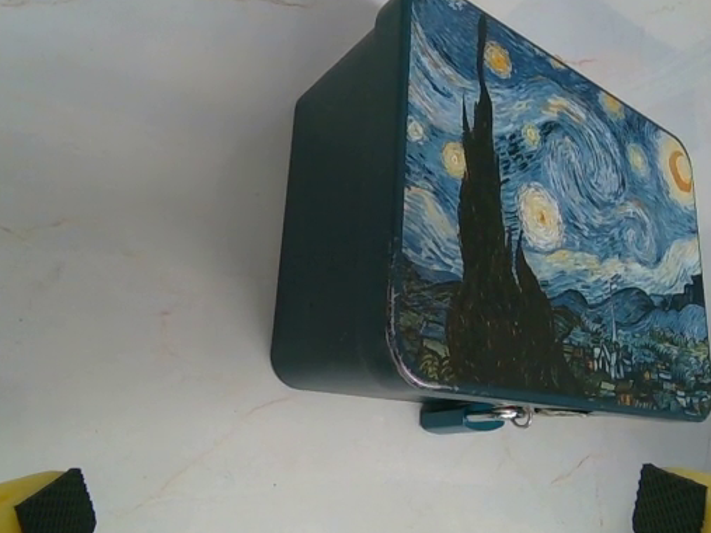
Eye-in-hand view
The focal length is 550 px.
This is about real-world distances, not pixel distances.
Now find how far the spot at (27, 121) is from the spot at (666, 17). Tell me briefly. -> Roughly 49.6 centimetres in a straight line.
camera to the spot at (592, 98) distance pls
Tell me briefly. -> Roughly 21.9 centimetres.
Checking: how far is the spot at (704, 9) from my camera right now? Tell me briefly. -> About 52.3 centimetres.
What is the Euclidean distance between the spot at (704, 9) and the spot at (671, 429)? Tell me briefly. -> Just about 40.6 centimetres.
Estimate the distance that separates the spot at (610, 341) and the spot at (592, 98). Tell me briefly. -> Approximately 9.5 centimetres.
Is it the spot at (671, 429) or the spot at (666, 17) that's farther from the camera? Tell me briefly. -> I think the spot at (666, 17).
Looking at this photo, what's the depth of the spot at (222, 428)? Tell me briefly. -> 18.4 centimetres or so.
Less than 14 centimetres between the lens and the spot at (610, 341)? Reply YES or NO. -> NO
